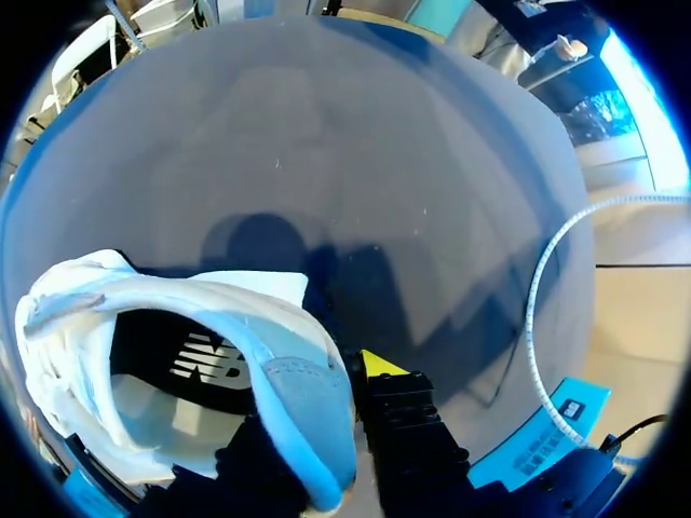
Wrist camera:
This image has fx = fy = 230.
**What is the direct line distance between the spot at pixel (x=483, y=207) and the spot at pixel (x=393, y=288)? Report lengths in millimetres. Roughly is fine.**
about 127 millimetres

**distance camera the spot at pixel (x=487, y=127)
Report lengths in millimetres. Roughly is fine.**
about 200 millimetres

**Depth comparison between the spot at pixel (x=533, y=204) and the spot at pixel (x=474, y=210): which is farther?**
the spot at pixel (x=533, y=204)

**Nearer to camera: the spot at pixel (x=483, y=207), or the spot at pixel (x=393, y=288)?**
the spot at pixel (x=393, y=288)

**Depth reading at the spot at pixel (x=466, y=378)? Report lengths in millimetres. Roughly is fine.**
about 183 millimetres

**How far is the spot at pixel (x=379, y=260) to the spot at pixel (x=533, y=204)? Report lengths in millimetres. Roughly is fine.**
about 249 millimetres

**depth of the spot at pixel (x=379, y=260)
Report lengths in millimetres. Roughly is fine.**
about 161 millimetres

